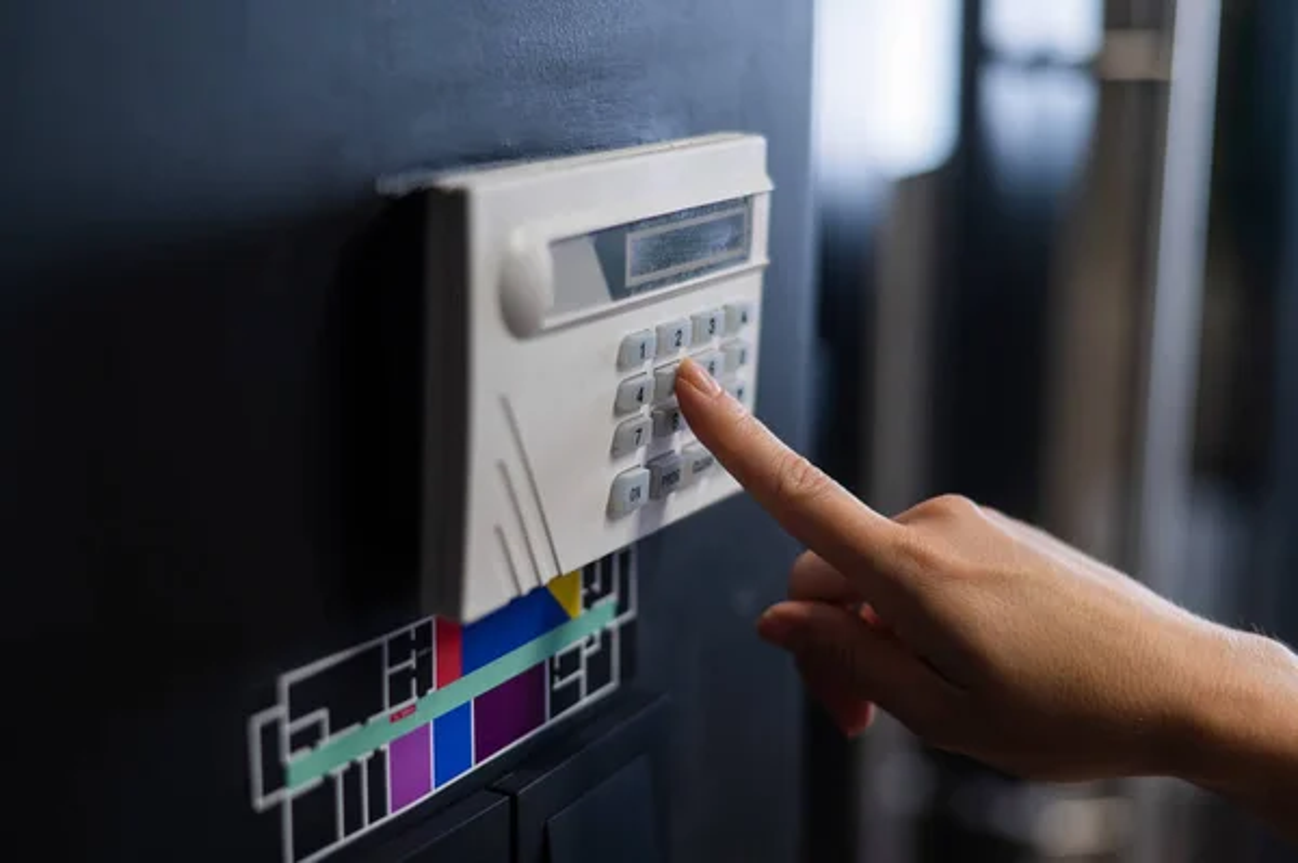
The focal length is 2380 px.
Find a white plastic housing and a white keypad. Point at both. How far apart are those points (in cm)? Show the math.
White plastic housing: pixel (554, 360), depth ≈ 66.8 cm
White keypad: pixel (665, 412), depth ≈ 72.4 cm
Gap across the image ≈ 3.4 cm
Depth gap = 72.4 - 66.8 = 5.6 cm
Total distance = √(gap across the image² + depth gap²) = √(3.4² + 5.6²) = 6.6 cm
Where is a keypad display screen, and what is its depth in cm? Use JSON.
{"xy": [650, 254], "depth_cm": 70.1}
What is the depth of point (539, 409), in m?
0.667
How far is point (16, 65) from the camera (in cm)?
55.7
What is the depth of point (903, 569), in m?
0.738
